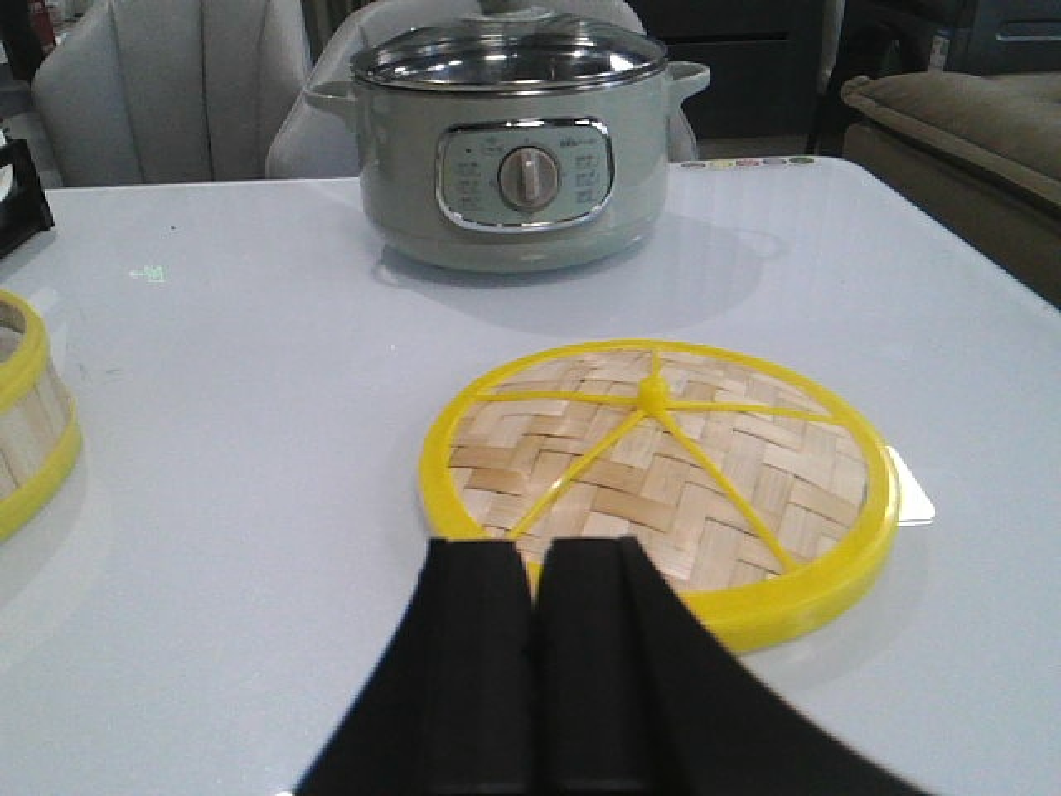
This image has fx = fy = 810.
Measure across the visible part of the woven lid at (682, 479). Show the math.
Real size ~ 21.4 cm
Edges: (456, 398), (883, 552)
Apparent size = sqrt((883 - 456)**2 + (552 - 398)**2) = 454 px
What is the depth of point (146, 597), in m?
0.34
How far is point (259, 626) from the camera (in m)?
0.33
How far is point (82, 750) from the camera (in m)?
0.28
